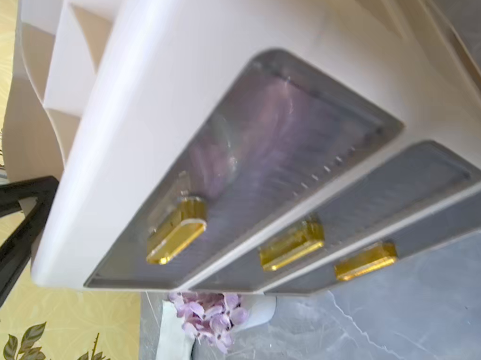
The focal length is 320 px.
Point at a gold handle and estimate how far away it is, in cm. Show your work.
Pixel: (182, 226)
Edge pixels: (163, 221), (189, 243)
Span in pixels = sqrt((189 - 163)**2 + (243 - 221)**2) = 34 px
Physical span ~ 1.5 cm
Depth = focal length * physical span / span in pixels = 320 * 1.5 / 34 = 14.1 cm
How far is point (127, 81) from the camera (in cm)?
8.1
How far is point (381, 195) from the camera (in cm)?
15.2
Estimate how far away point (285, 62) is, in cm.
8.2
